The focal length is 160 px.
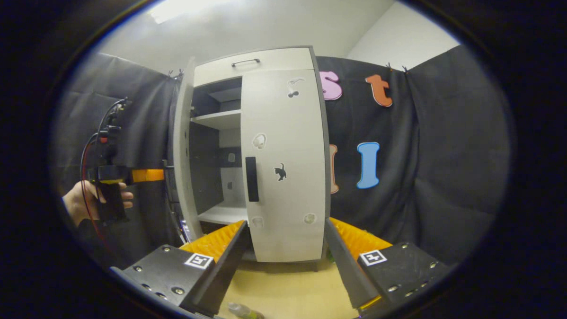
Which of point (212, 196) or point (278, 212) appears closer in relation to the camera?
point (278, 212)

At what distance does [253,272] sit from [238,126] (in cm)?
81.4

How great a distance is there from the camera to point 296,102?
44.0cm

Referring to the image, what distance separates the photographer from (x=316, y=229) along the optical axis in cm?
46.3

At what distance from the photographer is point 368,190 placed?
2.703 ft

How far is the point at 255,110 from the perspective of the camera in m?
0.434

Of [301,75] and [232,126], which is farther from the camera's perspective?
[232,126]

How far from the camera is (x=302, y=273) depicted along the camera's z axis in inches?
19.97

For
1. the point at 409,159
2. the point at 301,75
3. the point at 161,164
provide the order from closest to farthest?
1. the point at 301,75
2. the point at 161,164
3. the point at 409,159

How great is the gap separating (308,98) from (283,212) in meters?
0.417

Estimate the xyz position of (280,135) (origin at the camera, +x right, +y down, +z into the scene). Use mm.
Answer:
(-9, -80, 443)

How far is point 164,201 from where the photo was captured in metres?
0.656

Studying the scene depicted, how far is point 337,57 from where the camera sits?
2.525ft

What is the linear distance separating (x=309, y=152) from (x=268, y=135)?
0.138m

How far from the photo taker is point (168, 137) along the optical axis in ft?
2.247

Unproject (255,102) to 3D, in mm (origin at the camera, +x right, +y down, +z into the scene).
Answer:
(-87, -198, 432)

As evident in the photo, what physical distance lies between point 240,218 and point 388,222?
102.4 cm

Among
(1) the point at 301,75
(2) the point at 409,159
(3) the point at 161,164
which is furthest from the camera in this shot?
(2) the point at 409,159

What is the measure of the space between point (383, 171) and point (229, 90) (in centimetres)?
100.6

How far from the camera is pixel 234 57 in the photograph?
0.473 metres

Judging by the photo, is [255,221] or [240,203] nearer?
[255,221]

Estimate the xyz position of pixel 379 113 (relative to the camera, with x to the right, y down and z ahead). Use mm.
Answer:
(601, -324, 774)

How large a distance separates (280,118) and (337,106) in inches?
20.42
